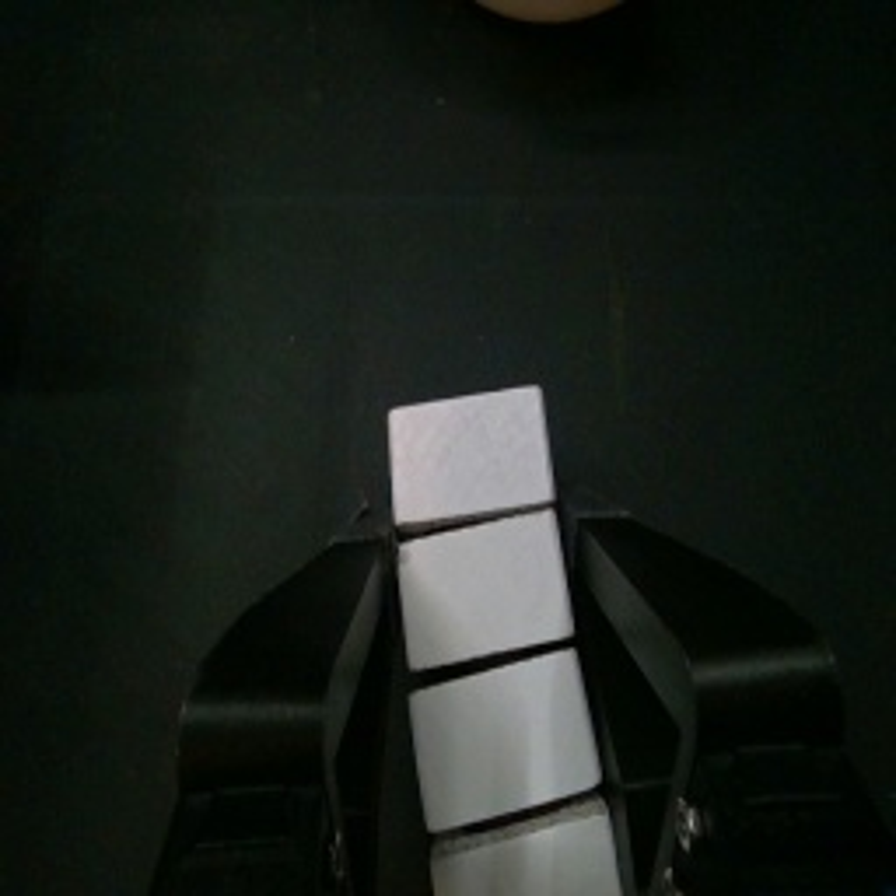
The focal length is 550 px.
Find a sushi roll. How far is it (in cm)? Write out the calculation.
Pixel: (488, 596)
Edges: (403, 607), (560, 573)
Apparent size = sqrt((560 - 403)^2 + (607 - 573)^2) = 161 px
Real size: about 3.3 cm
Depth = focal length * real size / apparent size = 550 * 3.3 / 161 = 11.3 cm
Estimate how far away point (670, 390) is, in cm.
15.1
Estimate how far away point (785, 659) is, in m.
0.07
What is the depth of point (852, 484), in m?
0.14
